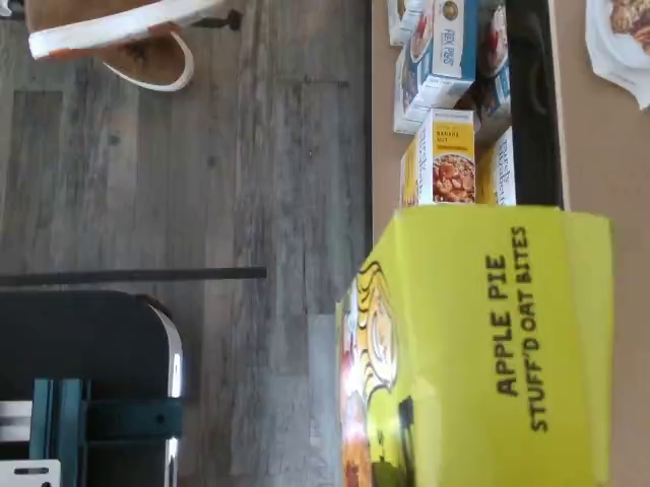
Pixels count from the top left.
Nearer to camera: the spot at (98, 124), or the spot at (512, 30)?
the spot at (512, 30)

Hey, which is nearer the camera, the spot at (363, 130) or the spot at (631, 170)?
the spot at (631, 170)

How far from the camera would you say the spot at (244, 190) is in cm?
around 105.8 cm

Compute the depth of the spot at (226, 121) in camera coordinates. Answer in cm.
around 108.1 cm

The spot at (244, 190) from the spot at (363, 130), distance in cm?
around 24.0 cm

